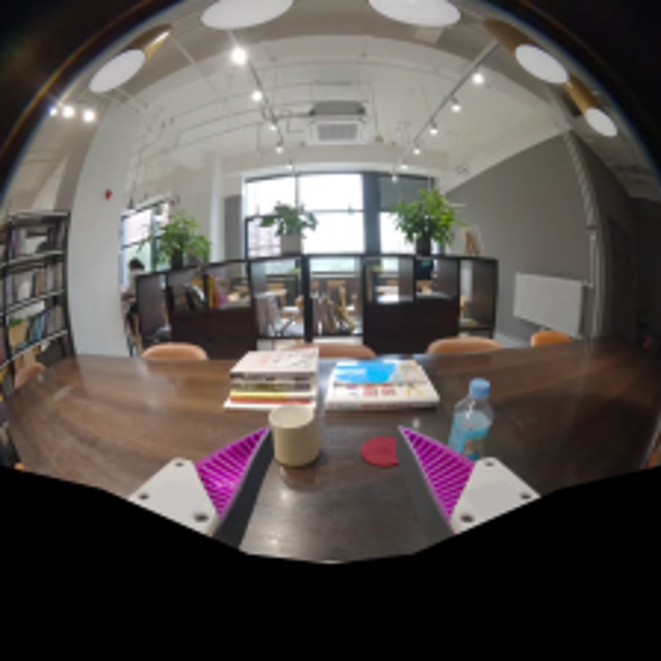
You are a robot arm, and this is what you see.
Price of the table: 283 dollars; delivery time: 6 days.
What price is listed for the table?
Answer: 283 dollars
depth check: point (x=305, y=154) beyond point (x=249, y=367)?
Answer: Yes.
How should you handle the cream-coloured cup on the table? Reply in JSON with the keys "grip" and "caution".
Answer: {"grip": "Close the fingers gently around the sides of the cup", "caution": "Keep it upright in case there is liquid inside"}
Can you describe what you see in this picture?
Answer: A gripper with purple-ridged fingers reaches over a dark wooden table holding books, a cup, a red disc and a plastic bottle, in a room with bookshelves, plants and large windows.
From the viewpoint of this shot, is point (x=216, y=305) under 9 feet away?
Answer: Yes.
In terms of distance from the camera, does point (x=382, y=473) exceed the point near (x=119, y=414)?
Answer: No.
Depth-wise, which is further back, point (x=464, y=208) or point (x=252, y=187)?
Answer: Point (x=252, y=187).
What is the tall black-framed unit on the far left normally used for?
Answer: It is normally used for storing and displaying books.
